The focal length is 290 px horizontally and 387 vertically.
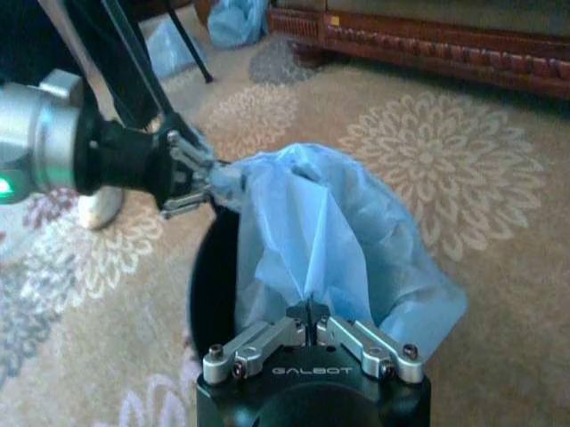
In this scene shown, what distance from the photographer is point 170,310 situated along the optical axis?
0.610 metres

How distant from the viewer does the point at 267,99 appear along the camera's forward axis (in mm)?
1016

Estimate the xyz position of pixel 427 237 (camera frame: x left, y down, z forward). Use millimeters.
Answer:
(-275, 23, 572)

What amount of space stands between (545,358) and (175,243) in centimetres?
72.5

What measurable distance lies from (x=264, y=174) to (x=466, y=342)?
39.2cm

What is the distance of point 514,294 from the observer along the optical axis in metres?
0.479

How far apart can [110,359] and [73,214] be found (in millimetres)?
482

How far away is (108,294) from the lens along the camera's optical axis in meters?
0.668

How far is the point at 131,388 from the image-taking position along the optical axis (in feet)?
1.738

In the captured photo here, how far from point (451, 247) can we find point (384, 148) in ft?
0.860

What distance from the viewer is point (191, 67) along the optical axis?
1.307 meters

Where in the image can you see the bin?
(210,286)

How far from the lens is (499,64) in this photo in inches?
24.44

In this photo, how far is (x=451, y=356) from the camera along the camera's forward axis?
17.78 inches

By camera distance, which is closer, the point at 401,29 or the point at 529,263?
the point at 529,263

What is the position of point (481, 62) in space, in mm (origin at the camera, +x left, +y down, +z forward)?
(-433, -267, 643)

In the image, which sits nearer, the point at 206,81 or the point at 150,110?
the point at 150,110

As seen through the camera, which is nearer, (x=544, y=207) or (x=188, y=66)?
(x=544, y=207)
